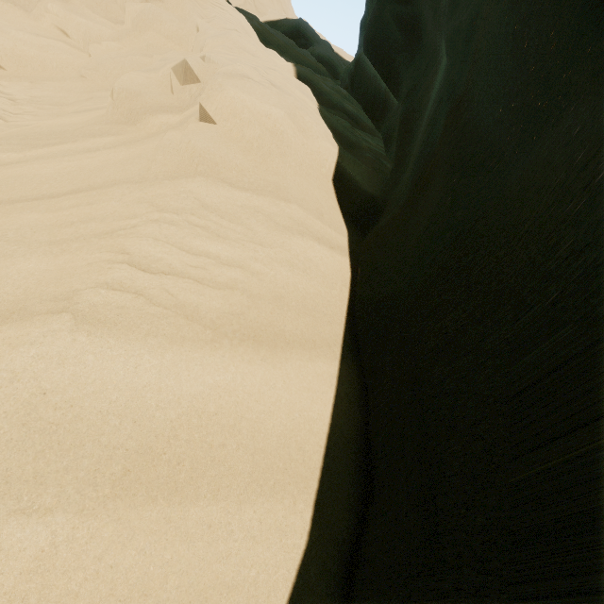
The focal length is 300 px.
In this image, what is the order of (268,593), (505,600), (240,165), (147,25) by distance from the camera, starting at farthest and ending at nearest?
(147,25) → (240,165) → (268,593) → (505,600)

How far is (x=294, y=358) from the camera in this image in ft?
8.17

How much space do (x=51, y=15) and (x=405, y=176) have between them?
30.0ft

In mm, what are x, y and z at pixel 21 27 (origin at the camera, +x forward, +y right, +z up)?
(6727, -6254, 6106)

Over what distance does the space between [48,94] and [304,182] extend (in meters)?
6.17

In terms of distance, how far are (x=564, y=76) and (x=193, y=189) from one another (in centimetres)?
277

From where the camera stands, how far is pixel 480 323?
1606 mm

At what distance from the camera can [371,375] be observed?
279 cm

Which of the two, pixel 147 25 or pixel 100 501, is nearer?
pixel 100 501

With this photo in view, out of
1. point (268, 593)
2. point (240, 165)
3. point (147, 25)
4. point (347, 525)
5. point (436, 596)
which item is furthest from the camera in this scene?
point (147, 25)

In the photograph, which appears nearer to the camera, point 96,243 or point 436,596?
point 436,596

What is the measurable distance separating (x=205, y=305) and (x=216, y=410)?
758 mm

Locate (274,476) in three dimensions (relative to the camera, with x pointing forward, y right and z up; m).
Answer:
(2.05, -0.19, -1.18)

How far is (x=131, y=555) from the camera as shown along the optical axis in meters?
1.51

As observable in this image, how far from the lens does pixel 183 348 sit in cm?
203

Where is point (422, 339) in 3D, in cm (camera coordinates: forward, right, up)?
(200, 79, -25)

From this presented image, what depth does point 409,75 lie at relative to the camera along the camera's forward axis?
4645 mm

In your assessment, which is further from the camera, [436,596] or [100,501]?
[100,501]

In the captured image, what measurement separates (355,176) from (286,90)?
63.2 inches

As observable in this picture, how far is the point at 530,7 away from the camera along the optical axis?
1.72m

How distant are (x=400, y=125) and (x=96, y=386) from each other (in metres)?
4.75

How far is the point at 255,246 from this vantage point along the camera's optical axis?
2.84 m

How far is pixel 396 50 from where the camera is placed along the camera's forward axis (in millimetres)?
5082
